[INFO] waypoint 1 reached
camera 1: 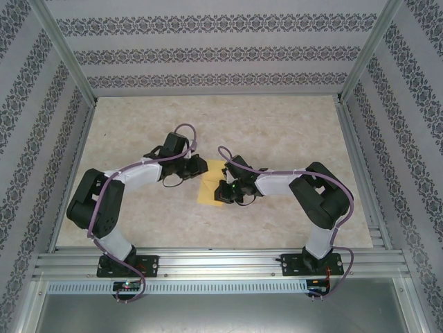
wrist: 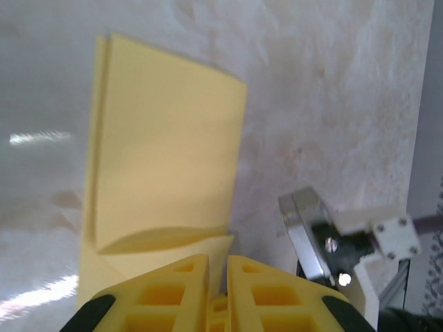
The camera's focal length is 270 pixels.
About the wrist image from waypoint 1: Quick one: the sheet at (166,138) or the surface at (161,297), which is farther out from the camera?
The sheet at (166,138)
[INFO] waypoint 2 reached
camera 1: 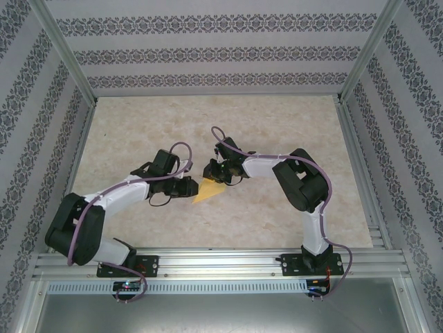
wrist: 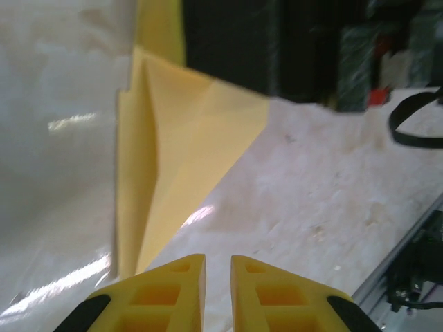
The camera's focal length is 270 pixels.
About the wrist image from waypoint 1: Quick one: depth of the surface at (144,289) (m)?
0.069 m
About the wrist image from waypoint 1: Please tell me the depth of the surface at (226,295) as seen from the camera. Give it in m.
0.195 m
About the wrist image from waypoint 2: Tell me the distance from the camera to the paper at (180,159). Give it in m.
0.149 m
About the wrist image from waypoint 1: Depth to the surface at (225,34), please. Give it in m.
0.166 m
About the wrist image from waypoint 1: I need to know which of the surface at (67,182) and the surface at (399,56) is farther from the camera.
The surface at (399,56)
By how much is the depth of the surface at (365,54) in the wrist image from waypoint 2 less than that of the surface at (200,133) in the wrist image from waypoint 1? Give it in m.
0.094 m
